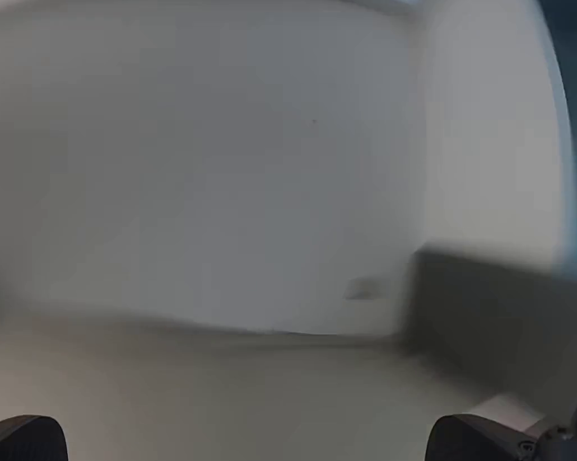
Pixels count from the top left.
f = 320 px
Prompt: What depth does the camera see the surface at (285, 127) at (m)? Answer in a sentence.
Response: I'd say 1.46m.

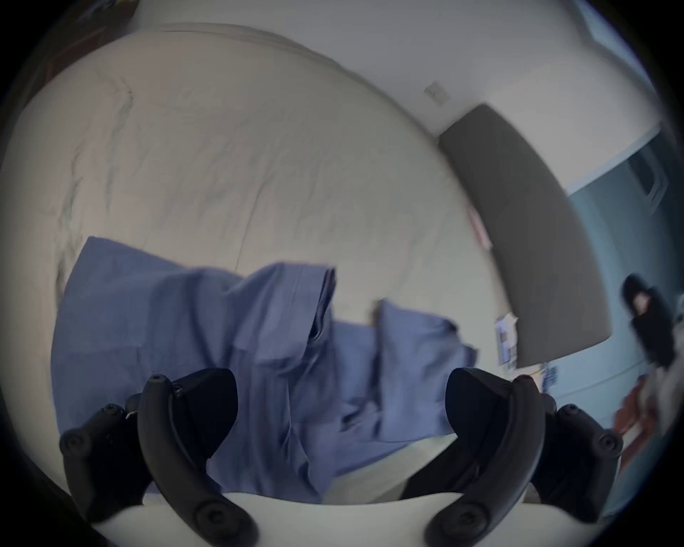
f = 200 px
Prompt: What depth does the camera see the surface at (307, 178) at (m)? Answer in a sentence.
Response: I'd say 0.22m.

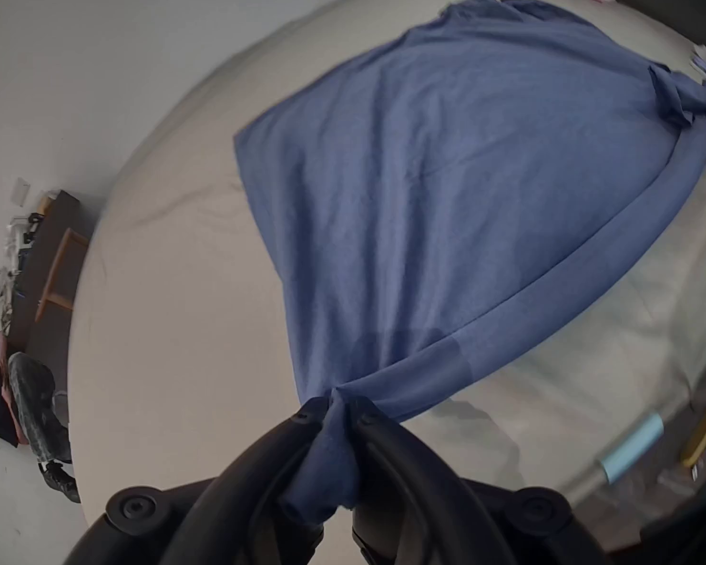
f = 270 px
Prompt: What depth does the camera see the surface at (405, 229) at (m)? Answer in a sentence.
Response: I'd say 0.18m.

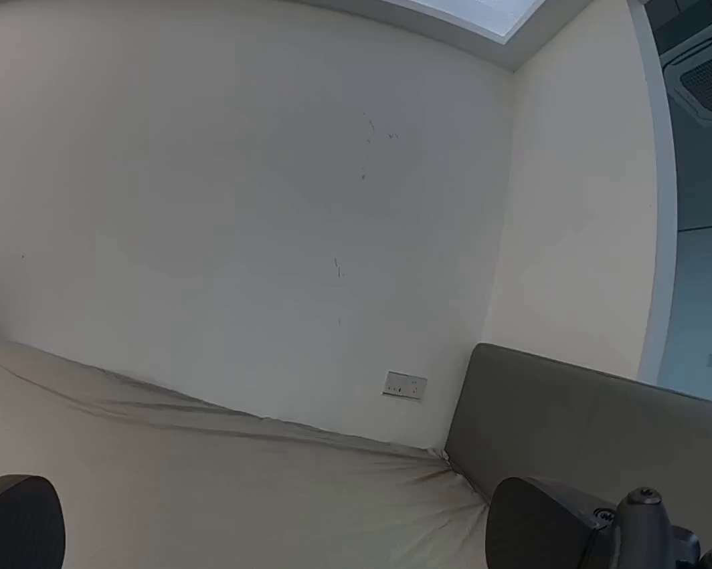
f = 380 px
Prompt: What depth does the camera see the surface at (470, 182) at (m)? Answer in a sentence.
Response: I'd say 1.62m.

